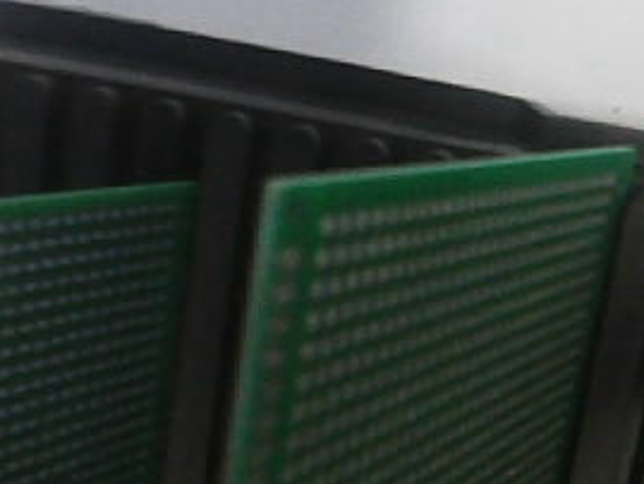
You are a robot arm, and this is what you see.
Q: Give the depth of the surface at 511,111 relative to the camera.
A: Roughly 7.2 inches.
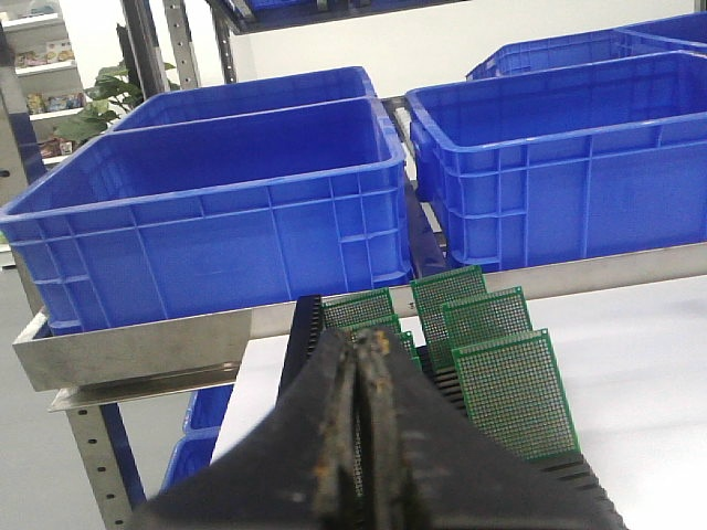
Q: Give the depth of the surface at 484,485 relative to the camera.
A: Roughly 2.4 inches.
